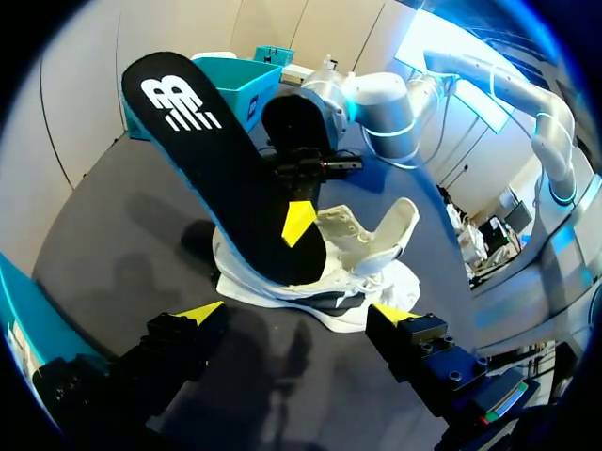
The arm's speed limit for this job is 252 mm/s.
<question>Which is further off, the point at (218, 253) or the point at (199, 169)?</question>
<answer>the point at (218, 253)</answer>
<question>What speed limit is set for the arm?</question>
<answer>252 mm/s</answer>
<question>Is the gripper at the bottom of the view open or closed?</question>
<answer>Open</answer>
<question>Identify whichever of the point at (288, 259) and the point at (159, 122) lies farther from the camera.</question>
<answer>the point at (288, 259)</answer>
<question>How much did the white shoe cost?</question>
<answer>Can't tell from the photo</answer>
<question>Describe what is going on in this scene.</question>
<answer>A black insole with a white logo is held up by a gripper over a white shoe on a dark grey table. A white robot arm reaches in from the right, and teal bins sit around the table. Black gripper parts with yellow tips are visible near the bottom of the view.</answer>
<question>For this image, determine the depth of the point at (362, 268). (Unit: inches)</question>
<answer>roughly 6.2 inches</answer>
